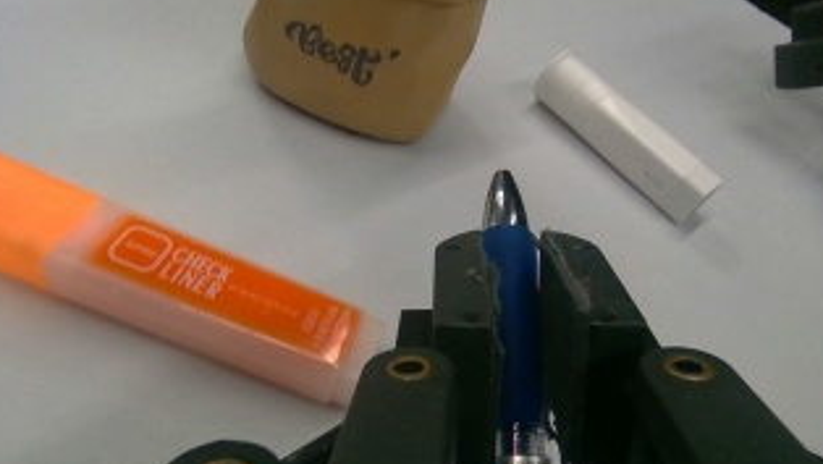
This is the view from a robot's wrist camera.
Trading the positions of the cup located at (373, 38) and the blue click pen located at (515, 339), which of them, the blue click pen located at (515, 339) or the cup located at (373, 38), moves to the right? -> The cup
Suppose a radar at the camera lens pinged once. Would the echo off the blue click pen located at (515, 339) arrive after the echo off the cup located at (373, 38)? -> No
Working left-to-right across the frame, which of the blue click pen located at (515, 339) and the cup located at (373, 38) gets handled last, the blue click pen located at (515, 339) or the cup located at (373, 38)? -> The blue click pen
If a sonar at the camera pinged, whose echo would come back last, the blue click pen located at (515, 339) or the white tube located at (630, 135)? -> The white tube
